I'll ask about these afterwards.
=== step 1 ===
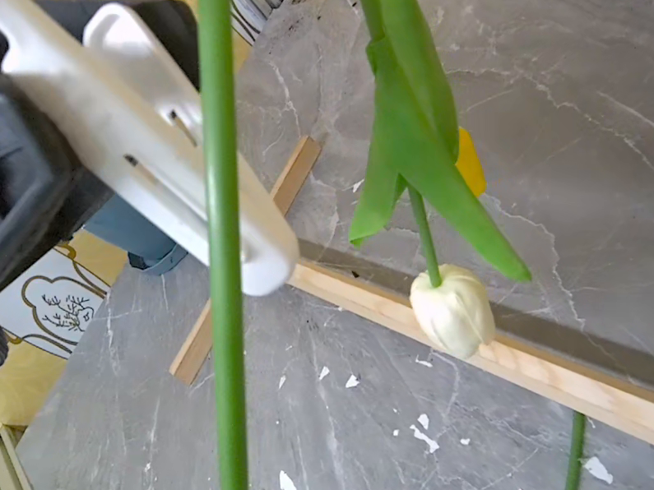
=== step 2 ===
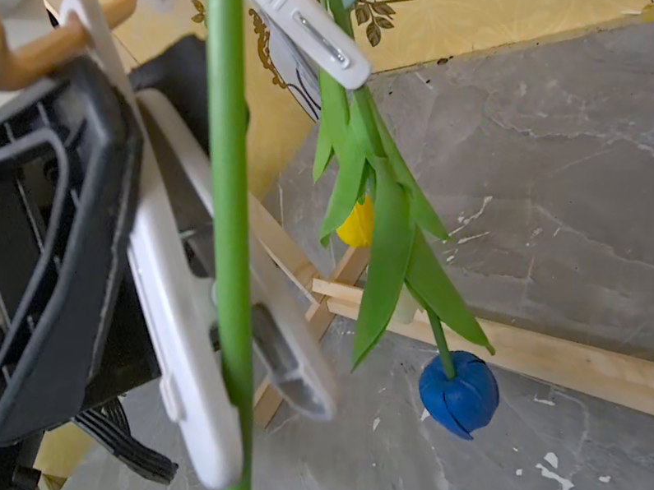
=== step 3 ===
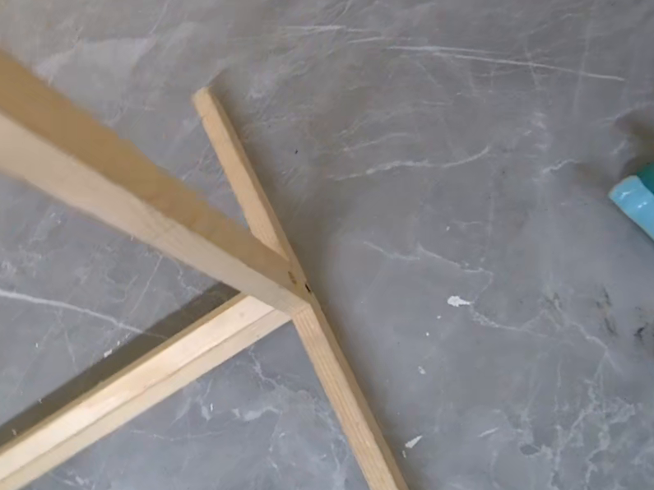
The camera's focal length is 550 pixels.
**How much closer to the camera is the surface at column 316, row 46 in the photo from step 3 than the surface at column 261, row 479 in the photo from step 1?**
8.0cm

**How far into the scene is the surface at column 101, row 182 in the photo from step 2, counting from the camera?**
9.3cm

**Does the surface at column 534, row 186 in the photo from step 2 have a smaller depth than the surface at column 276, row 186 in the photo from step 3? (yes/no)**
No

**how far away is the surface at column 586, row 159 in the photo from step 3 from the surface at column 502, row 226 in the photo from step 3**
4.9cm

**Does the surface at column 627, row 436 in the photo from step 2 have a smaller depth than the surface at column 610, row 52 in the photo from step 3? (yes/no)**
No

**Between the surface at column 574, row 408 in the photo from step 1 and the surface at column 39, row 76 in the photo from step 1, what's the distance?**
33.0cm

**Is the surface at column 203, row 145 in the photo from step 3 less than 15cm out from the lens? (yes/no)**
No

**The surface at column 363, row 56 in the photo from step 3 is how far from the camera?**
34.6cm

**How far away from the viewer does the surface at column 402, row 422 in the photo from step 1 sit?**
39.9cm

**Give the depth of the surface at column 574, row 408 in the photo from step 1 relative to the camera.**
33.9cm

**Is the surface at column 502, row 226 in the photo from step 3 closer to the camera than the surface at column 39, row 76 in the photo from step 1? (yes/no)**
No

